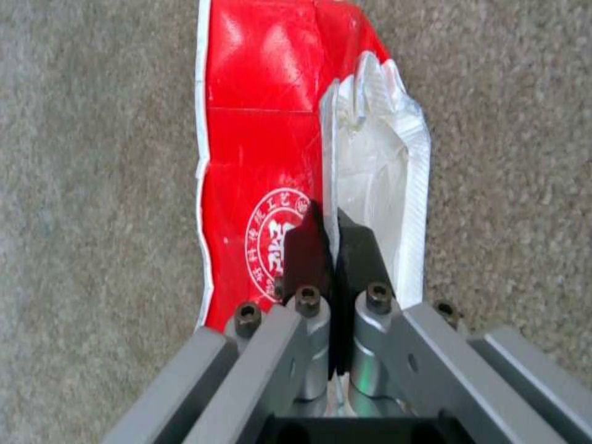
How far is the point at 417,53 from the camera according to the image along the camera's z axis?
12.1 cm

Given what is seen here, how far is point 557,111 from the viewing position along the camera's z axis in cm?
10.3

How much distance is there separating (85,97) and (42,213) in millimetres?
75

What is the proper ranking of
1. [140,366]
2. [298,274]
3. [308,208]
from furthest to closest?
[140,366] > [308,208] > [298,274]

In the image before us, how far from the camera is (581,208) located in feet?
0.331

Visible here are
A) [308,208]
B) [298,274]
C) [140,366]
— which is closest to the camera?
[298,274]

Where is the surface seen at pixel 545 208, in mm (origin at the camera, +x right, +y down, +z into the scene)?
(88, -4, 105)

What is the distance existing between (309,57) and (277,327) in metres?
0.087

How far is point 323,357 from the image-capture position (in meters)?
0.089

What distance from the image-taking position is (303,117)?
12.8 cm

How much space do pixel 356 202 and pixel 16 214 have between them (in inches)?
10.18

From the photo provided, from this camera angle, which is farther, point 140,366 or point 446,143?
point 140,366

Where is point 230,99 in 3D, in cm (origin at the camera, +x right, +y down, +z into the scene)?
(-3.0, -4.3, 13.9)

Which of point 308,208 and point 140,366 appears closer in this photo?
point 308,208

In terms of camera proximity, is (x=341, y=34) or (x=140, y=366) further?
(x=140, y=366)

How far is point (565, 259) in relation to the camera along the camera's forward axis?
0.103 meters

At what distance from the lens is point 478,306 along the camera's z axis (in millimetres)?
113

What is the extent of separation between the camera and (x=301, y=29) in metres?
0.126

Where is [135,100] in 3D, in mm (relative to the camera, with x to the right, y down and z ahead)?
(-96, -55, 180)

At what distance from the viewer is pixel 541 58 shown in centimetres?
10.5

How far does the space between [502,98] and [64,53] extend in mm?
259

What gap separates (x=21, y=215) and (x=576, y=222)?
32.6 centimetres

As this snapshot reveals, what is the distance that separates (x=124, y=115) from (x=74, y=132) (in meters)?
0.048
